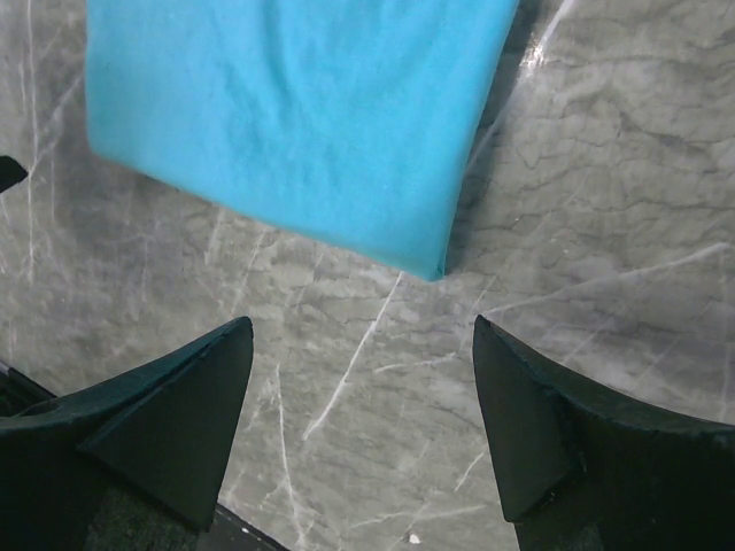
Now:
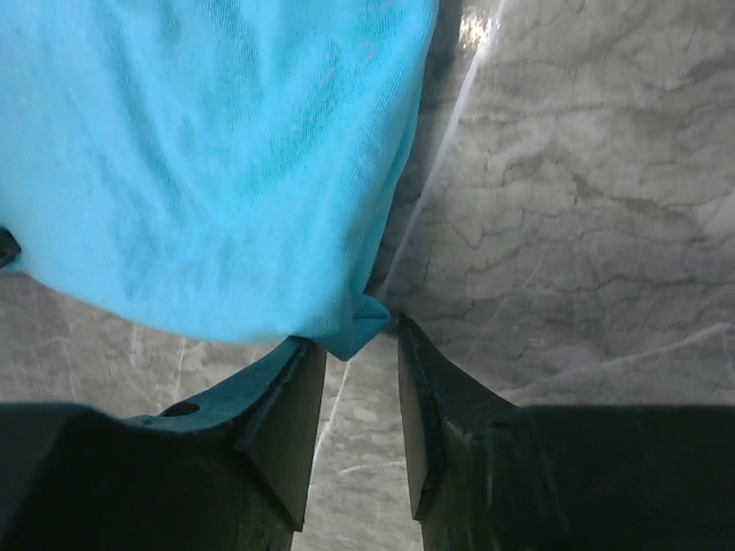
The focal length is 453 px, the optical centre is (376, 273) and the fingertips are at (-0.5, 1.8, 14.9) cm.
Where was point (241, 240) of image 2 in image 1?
[345, 147]
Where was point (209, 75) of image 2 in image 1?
[340, 7]
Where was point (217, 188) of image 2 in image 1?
[325, 101]
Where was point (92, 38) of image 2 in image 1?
out of view
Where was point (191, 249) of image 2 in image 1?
[292, 150]
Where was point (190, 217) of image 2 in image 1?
[296, 123]
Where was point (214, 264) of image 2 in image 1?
[321, 165]
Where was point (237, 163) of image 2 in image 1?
[347, 81]
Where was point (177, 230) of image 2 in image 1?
[282, 133]
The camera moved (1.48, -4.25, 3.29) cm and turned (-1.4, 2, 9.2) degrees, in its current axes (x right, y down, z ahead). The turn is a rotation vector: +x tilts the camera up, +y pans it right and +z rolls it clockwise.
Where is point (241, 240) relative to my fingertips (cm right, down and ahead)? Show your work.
Match in image 1: (345, 147)
Lens distortion: small
Corrected for the turn = (345, 147) rotated by (1.4, -2, -9.2) degrees = (308, 142)
Shift in y = 142 - 240 = -98 px
Pixels from centre = 142 - 273 = -131 px
Depth = (focal length × move down - pixels from centre × move ahead) / shift = (453 × (-4.25) - (-131) × 3.29) / (-98) = (-1925.25 - (-430.99)) / (-98) = -1494.26 / (-98) = 15.2 cm
Right of the camera = (x - centre x) × depth / focal length = (241 - 376) × 15.2 / 453 = -4.5 cm
Down from the camera = (y - centre y) × depth / focal length = (240 - 273) × 15.2 / 453 = -1.1 cm
Offset = (right, down, depth) - fingertips = (-4.5, -1.1, 15.2) - (-0.5, 1.8, 14.9) = (-4.0, -2.9, 0.3) cm
Between the fingers? no
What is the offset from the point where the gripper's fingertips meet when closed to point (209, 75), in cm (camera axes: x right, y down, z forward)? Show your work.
Match in image 1: (340, 7)
Lens distortion: small
Corrected for the turn = (340, 7) rotated by (1.4, -2, -9.2) degrees = (280, 1)
Shift in y = 1 - 75 = -74 px
Pixels from centre = 1 - 273 = -272 px
Depth = (focal length × move down - pixels from centre × move ahead) / shift = (453 × (-4.25) - (-272) × 3.29) / (-74) = (-1925.25 - (-894.88)) / (-74) = -1030.37 / (-74) = 13.9 cm
Right of the camera = (x - centre x) × depth / focal length = (209 - 376) × 13.9 / 453 = -5.1 cm
Down from the camera = (y - centre y) × depth / focal length = (75 - 273) × 13.9 / 453 = -6.1 cm
Offset = (right, down, depth) - fingertips = (-5.1, -6.1, 13.9) - (-0.5, 1.8, 14.9) = (-4.6, -7.9, -1.0) cm
Between the fingers? no
